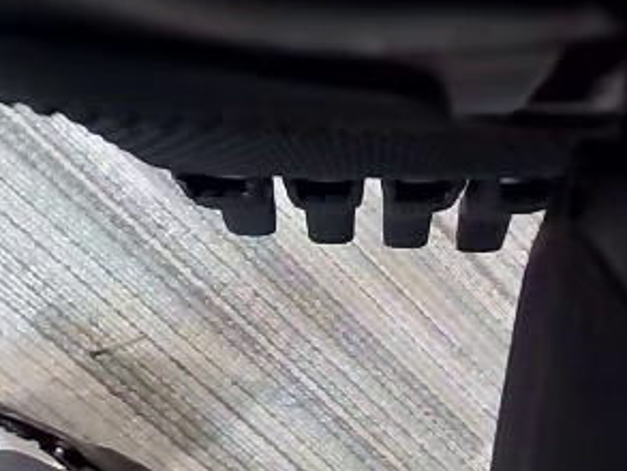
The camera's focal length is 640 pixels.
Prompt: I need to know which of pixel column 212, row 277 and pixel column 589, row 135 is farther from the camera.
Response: pixel column 212, row 277

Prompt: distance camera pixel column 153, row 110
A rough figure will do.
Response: 5 cm

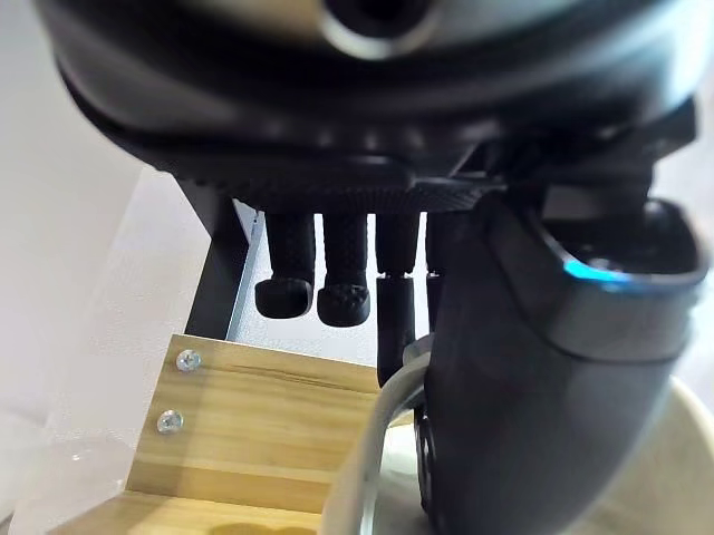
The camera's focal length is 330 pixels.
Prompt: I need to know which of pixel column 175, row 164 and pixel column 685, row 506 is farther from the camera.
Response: pixel column 685, row 506

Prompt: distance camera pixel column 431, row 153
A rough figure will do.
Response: 5 cm

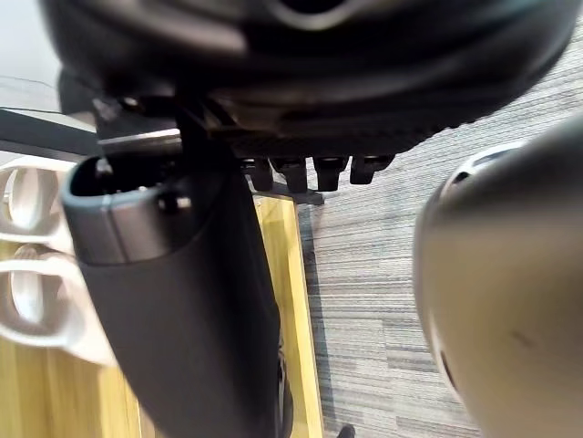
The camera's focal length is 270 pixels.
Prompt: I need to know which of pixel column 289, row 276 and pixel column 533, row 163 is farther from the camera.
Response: pixel column 289, row 276

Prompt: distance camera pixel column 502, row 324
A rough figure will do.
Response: 7 cm

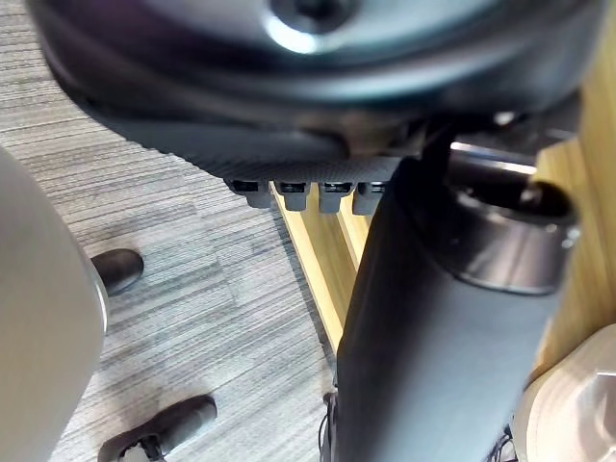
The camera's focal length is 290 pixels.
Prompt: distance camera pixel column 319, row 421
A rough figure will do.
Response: 64 cm

